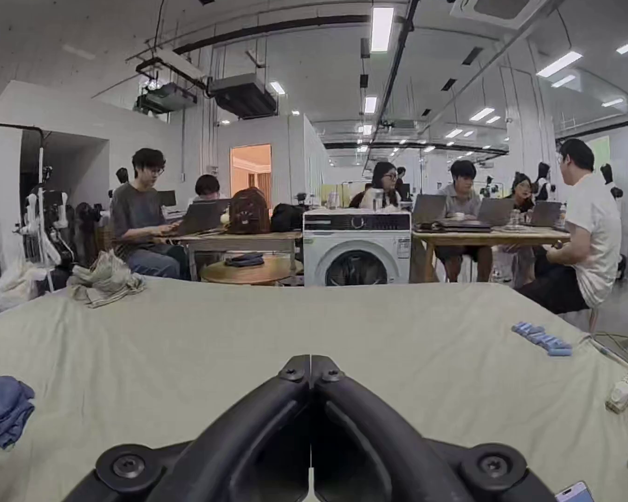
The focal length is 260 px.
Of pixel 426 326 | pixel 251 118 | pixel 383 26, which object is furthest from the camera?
pixel 251 118

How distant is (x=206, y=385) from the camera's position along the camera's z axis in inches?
17.45

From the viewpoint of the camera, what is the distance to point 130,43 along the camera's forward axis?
159.60 inches

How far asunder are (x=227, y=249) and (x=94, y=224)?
3.803m

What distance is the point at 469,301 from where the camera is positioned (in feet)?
2.654

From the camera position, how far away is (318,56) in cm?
606.1

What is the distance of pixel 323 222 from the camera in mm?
1411

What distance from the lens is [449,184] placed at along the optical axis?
2134 mm

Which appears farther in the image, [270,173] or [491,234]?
[270,173]

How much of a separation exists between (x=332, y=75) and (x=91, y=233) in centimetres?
764.9

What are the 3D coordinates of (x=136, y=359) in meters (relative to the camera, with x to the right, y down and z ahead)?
(-0.410, 0.255, 0.490)

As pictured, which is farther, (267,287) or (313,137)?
(313,137)

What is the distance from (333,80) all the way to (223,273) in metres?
7.709

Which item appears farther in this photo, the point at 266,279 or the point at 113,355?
the point at 266,279

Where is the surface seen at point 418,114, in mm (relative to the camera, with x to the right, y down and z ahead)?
(3424, -4398, 7384)

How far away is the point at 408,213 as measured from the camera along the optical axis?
1.352m

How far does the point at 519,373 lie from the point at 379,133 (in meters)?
8.532

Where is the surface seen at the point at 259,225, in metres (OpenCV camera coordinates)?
(-0.314, -0.147, 1.485)

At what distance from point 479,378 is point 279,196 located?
247.24 inches

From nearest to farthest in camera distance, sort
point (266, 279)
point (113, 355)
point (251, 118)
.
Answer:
1. point (113, 355)
2. point (266, 279)
3. point (251, 118)

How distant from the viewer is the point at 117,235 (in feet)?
4.815

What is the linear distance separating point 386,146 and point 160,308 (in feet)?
27.086

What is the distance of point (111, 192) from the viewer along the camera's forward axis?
3.041 meters
